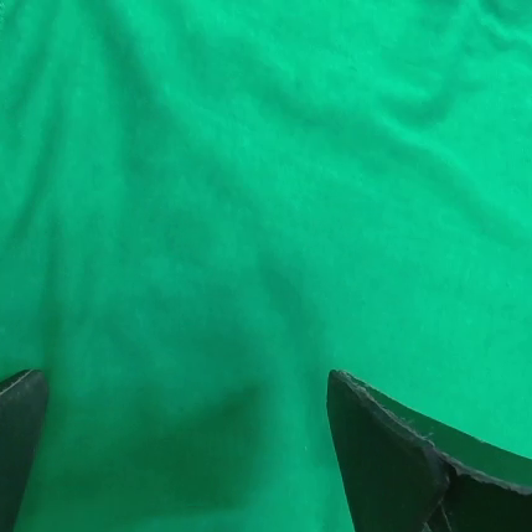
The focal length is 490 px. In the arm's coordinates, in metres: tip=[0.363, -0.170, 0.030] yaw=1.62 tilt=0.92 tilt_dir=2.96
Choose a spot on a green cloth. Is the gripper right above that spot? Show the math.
Green cloth: at (185, 207)
Spot straight below the gripper: (171, 375)
Offset right in the picture ≈ 0.004 m
Offset up in the picture ≈ 0.057 m
Picture right, in the arm's axes = (cos(yaw), sin(yaw)) = (cos(1.62), sin(1.62)) = (-0.049, 0.999)
Picture up, in the arm's axes = (-sin(yaw), cos(yaw)) = (-0.999, -0.049)
Move = offset right × picture right + offset up × picture up = 0.004 × (-0.049, 0.999) + 0.057 × (-0.999, -0.049) = (-0.057, 0.001) m
Target = tip + move = (0.363, -0.170) + (-0.057, 0.001) = (0.306, -0.169) m
Distance to move = √((-0.057)² + 0.001²) = 0.057 m
Lined up (within 0.02 m)? 0.057 ≥ 0.02, so no
